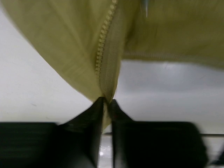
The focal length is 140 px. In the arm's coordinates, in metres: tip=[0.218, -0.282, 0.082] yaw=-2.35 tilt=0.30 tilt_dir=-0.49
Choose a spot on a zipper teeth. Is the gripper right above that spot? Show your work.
Zipper teeth: pixel (103, 38)
Going straight down, the gripper lands at: (109, 85)
Gap right in the image: about -0.010 m
Gap up in the image: about 0.051 m
Image right, in the arm's axes = (cos(yaw), sin(yaw)) = (cos(-2.35), sin(-2.35)) = (-0.703, -0.711)
Image up, in the arm's axes = (-sin(yaw), cos(yaw)) = (0.711, -0.703)
Move = gap right * image right + gap up * image up = -0.010 * (-0.703, -0.711) + 0.051 * (0.711, -0.703) = (0.043, -0.029) m
Target = tip + move = (0.218, -0.282) + (0.043, -0.029) = (0.261, -0.311) m
Length of the move = sqrt(0.043^2 + (-0.029)^2) = 0.052 m
Lined up (within 0.02 m)? 0.052 >= 0.02, so no
